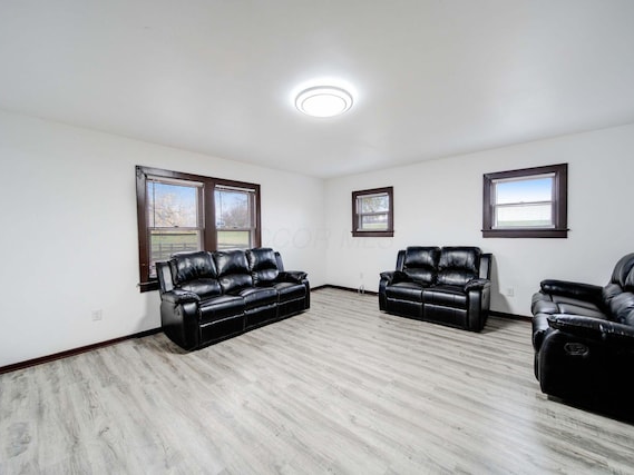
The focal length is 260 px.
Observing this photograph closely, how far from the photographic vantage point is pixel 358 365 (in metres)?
2.63

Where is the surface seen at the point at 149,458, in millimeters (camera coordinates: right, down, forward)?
(-1008, 1344, 1604)

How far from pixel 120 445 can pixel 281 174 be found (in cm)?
465

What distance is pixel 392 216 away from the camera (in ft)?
17.2

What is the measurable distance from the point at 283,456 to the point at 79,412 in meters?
1.69

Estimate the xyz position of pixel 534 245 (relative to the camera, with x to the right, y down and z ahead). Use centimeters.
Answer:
(319, 11, 372)

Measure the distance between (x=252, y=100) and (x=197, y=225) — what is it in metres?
2.45

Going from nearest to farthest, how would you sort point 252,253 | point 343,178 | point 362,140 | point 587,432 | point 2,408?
point 587,432 < point 2,408 < point 362,140 < point 252,253 < point 343,178

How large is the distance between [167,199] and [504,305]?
5394 millimetres

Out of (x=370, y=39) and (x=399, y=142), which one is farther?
(x=399, y=142)

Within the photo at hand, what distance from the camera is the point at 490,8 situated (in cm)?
145

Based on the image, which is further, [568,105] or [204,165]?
[204,165]

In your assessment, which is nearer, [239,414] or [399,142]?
[239,414]

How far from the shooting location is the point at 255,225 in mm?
5037

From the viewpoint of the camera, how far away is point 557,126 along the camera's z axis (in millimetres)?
3147

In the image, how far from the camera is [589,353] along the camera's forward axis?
1.83m

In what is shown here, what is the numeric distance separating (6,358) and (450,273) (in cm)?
550

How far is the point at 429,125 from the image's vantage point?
309 cm

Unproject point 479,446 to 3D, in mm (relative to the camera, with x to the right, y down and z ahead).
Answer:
(1023, 1310, 1598)

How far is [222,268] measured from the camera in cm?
396

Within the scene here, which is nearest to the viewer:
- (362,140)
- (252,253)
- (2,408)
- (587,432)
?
(587,432)

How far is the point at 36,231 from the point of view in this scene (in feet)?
9.49

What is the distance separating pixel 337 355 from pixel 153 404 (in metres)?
1.70
